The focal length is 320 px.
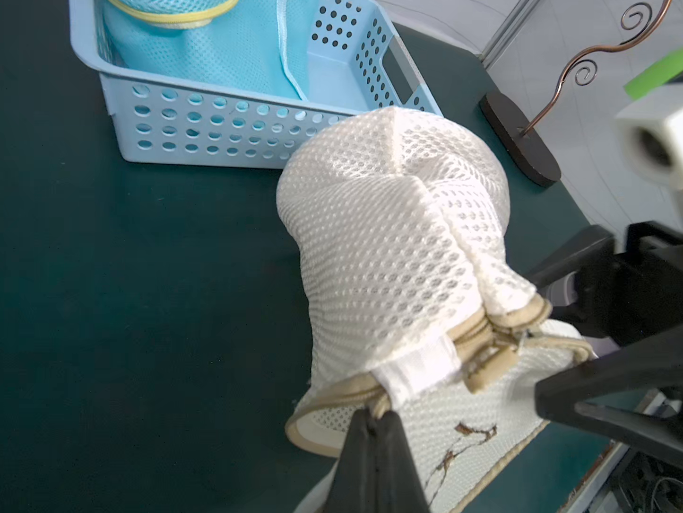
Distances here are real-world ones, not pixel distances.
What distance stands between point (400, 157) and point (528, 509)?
0.295m

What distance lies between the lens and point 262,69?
0.951 feet

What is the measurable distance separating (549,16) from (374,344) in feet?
2.820

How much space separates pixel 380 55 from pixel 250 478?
42.1 cm

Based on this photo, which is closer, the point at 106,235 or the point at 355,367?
the point at 355,367

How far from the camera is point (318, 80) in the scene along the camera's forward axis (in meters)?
0.400

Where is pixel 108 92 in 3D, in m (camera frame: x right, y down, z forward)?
(-0.135, -0.091, 0.202)

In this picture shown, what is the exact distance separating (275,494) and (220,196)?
0.204 m

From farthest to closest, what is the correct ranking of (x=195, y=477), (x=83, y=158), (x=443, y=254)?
(x=83, y=158) → (x=195, y=477) → (x=443, y=254)

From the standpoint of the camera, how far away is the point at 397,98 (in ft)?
1.225

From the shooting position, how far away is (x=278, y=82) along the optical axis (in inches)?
13.06

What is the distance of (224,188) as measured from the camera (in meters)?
0.282

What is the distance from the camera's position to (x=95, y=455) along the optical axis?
0.180 m

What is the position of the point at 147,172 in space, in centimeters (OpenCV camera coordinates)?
(-14.6, -6.0, 26.1)

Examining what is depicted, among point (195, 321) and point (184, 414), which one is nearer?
point (184, 414)

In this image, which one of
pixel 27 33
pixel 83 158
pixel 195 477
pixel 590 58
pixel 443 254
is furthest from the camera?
pixel 590 58

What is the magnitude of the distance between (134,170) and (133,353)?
0.130m

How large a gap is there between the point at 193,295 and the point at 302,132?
146 millimetres

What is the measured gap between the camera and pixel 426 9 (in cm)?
62.5

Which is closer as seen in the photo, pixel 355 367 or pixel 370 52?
pixel 355 367

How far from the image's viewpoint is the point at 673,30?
0.467 meters

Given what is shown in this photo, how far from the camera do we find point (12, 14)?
0.279 m

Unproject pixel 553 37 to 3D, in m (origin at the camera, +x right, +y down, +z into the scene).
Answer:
(0.457, -0.440, 0.627)
